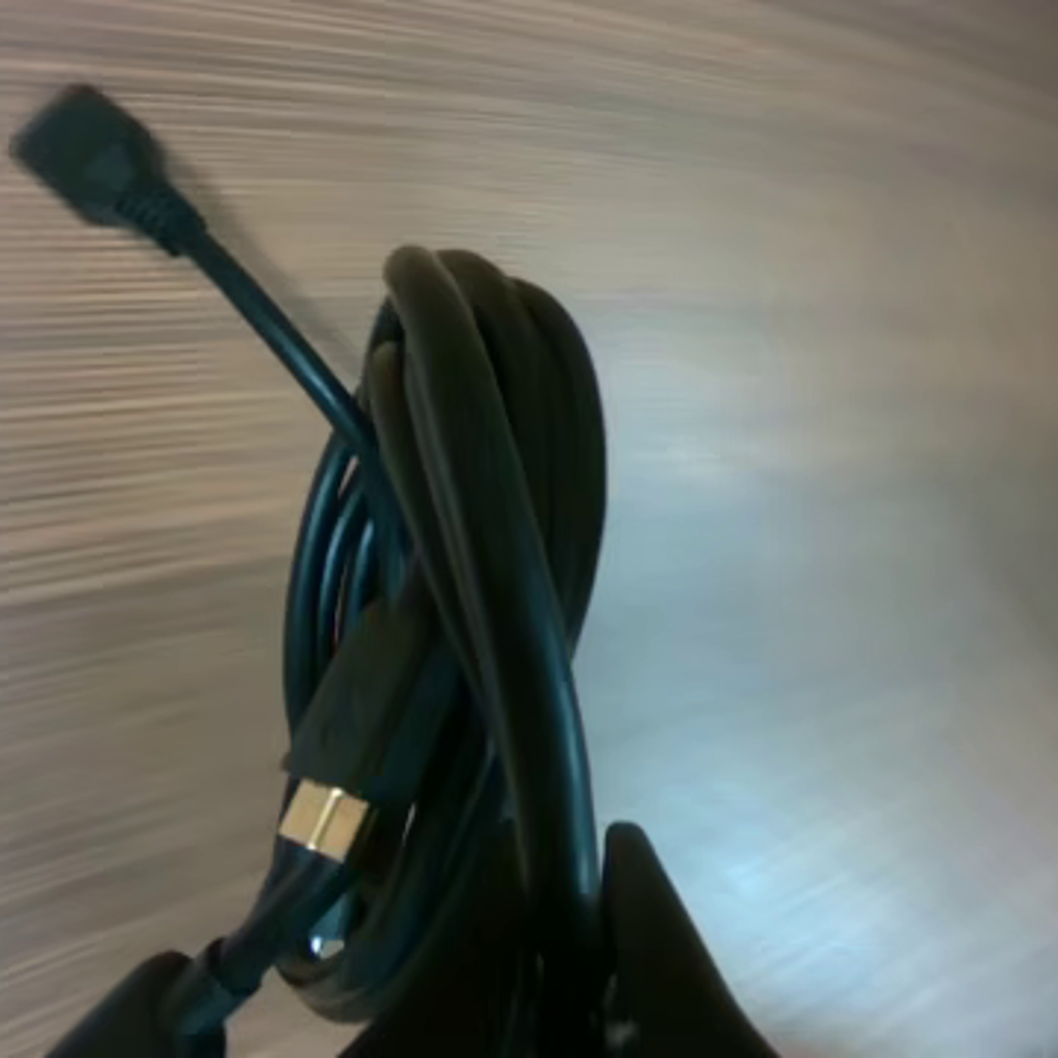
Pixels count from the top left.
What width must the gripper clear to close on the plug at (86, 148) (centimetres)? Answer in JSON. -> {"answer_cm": 2.3}
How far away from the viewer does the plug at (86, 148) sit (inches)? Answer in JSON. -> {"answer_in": 7.6}
